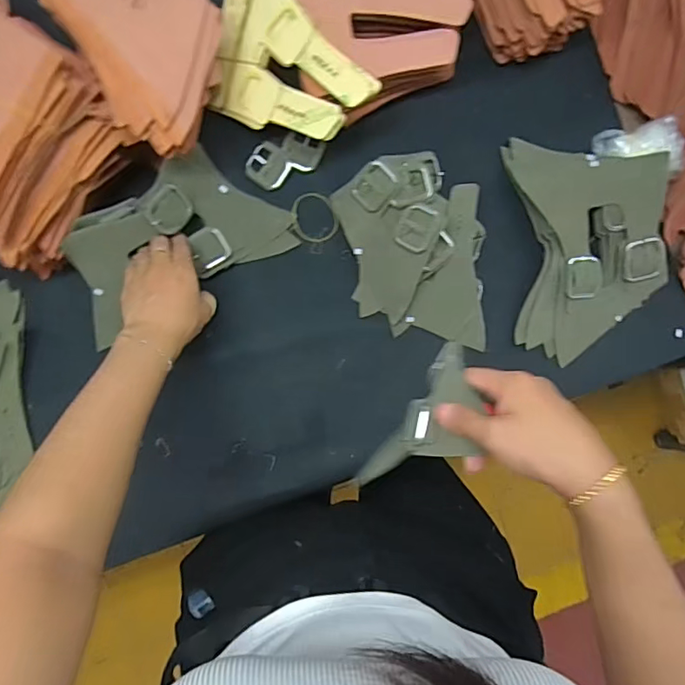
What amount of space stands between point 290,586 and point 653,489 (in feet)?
4.266

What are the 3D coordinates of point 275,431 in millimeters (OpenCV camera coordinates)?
(-75, 101, 583)

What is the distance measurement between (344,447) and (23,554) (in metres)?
0.350

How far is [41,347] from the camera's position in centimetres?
57.3

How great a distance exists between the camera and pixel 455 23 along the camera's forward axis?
54.5 cm

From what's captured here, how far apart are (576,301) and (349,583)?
401 millimetres

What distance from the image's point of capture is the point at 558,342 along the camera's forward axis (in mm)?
600

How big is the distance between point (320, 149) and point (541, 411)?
38.9 cm

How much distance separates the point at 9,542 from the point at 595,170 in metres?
0.629

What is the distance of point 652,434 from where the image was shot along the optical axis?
1.345 m

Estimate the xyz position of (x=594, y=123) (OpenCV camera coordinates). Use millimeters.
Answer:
(295, -256, 617)

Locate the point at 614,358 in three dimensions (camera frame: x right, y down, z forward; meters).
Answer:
(0.322, 0.019, 0.614)

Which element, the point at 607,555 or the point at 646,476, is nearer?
the point at 607,555

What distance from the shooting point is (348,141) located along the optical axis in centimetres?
59.6

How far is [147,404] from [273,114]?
32.6 centimetres

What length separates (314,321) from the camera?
59.2 cm

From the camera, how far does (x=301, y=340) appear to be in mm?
591

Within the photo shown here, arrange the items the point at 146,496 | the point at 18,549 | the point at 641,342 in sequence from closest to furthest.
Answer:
the point at 18,549 → the point at 146,496 → the point at 641,342

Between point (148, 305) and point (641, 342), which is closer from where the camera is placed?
point (148, 305)

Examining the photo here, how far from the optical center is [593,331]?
1.990 ft

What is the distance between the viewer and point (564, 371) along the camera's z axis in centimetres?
60.8

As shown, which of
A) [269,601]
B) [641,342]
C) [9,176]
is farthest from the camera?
[641,342]

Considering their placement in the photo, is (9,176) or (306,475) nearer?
(9,176)
